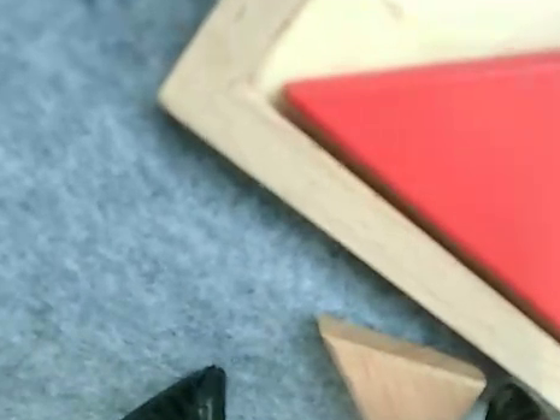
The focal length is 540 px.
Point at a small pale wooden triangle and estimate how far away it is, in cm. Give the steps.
Position in the image: (414, 391)
Opposite edges: (356, 405), (449, 356)
Size in the image = √((449 - 356)² + (405 - 356)²) = 105 px
Actual size ≈ 2.1 cm
Depth = focal length × actual size / size in the image = 540 × 2.1 / 105 = 10.8 cm
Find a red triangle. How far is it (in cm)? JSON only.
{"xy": [505, 151], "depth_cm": 8.2}
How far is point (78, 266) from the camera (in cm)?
10.1
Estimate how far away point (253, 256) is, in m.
0.101
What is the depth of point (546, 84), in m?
0.077
